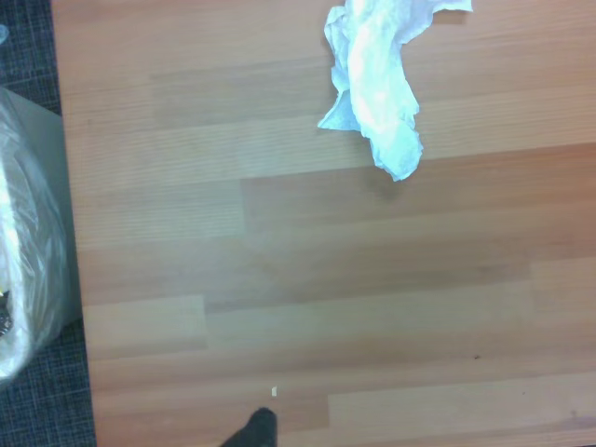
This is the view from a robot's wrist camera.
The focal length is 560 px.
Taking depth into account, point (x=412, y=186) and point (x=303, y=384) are seven inches apart.
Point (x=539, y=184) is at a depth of seventeen inches.
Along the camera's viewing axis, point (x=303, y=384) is seventeen inches out.
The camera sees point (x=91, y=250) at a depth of seventeen inches.
